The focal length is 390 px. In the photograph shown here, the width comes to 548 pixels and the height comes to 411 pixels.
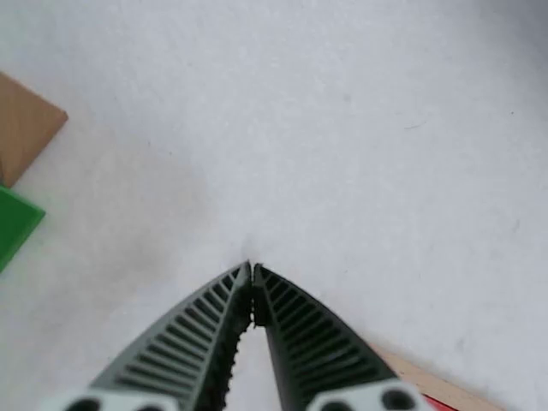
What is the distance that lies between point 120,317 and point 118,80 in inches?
3.79

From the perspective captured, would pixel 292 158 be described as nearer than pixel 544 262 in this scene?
Yes

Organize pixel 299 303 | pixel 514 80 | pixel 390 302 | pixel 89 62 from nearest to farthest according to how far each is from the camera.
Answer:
pixel 299 303
pixel 89 62
pixel 390 302
pixel 514 80

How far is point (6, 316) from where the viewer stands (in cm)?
13.8

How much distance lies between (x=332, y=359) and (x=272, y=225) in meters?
0.09

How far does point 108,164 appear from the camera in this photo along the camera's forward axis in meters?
0.16

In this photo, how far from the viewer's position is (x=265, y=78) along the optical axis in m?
0.18

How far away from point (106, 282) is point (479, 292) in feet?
0.59

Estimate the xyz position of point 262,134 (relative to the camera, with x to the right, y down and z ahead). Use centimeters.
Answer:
(-0.5, -3.3, 17.9)

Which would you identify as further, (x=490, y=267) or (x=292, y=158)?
(x=490, y=267)

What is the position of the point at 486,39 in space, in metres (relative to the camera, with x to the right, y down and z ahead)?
(0.127, -0.099, 0.231)

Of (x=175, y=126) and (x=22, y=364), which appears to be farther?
(x=175, y=126)

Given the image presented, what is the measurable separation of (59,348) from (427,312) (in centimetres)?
16.2

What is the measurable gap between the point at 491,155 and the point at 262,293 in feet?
0.57

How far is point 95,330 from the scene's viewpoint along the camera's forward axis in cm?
14.6

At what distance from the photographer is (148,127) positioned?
164mm

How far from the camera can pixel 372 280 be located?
0.606 ft

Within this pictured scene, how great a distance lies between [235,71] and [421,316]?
147 millimetres

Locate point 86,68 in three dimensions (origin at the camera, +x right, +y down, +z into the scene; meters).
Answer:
(-0.077, -0.056, 0.159)

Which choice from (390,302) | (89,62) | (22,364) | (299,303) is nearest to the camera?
(299,303)

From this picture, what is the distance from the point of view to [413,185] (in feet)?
0.66

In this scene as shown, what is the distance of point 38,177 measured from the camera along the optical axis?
0.486ft

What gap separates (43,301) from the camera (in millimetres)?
142
